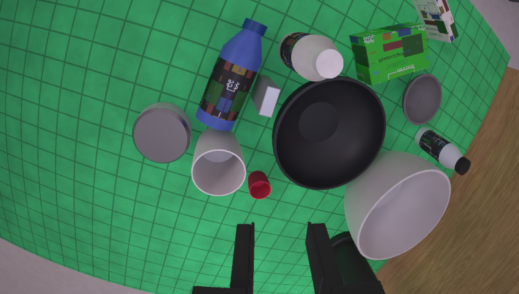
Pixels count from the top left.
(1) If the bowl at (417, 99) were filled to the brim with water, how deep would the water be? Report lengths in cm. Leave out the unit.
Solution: 3
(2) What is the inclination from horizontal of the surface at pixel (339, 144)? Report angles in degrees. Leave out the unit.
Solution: 31
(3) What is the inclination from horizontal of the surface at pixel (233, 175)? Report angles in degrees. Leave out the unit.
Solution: 89
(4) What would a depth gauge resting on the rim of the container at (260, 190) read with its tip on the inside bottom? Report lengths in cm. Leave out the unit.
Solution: 3
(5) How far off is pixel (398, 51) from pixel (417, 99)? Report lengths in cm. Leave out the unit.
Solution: 13
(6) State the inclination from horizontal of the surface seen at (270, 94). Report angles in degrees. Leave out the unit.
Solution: 0
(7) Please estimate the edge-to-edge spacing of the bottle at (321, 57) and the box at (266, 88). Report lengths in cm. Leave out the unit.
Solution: 3
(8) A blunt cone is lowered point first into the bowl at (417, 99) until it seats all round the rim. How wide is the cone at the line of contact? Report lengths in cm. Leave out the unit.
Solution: 8
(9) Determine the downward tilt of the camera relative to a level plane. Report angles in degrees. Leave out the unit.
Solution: 62
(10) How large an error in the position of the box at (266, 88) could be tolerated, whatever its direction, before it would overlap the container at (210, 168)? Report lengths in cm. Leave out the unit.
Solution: 5
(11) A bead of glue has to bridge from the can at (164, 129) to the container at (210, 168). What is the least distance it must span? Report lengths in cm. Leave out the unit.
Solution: 1
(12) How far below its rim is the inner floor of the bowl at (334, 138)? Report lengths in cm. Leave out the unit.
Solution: 6
